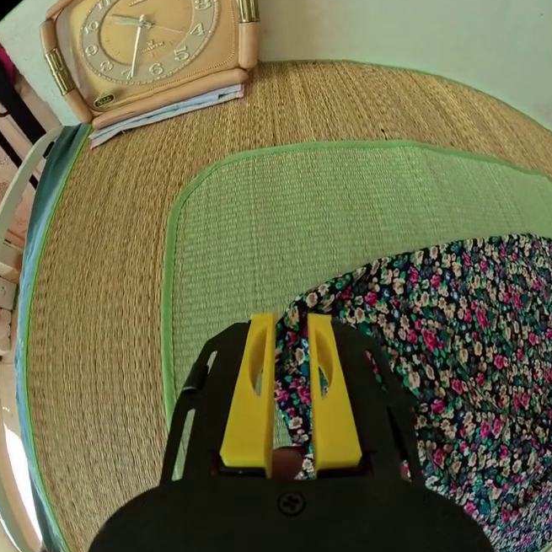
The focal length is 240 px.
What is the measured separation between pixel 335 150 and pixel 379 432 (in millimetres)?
338

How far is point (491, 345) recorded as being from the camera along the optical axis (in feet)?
0.62

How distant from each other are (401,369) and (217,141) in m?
0.39

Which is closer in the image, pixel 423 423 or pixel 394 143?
pixel 423 423

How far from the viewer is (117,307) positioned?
25.7 cm

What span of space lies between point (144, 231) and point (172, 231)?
4.5 centimetres

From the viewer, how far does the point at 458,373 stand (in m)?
0.18

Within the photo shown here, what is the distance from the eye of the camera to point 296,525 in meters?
0.03

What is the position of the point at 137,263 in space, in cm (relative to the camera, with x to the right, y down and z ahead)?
(-17.2, -2.2, 27.4)

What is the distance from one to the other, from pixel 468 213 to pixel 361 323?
23.2 cm

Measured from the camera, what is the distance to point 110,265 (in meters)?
0.28

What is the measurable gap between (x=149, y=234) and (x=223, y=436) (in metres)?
0.29

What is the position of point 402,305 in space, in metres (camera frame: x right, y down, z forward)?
(0.126, 0.026, 0.217)

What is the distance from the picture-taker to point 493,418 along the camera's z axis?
0.493 ft

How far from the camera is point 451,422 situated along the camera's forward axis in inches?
6.21

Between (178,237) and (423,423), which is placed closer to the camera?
(423,423)

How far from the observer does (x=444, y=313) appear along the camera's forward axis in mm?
208

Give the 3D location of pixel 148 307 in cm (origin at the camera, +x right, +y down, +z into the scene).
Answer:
(-14.6, 3.0, 25.1)

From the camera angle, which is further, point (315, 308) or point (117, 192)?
point (117, 192)

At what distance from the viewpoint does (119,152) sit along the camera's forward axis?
0.37 metres

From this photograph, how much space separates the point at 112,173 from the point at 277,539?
1.622 ft
